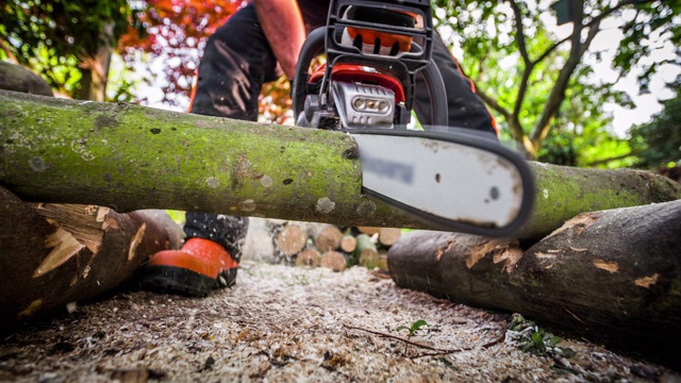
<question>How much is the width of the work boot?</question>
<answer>That'd be about 5.2 inches.</answer>
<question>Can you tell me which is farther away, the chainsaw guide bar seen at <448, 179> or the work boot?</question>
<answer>The work boot, it's more distant.</answer>
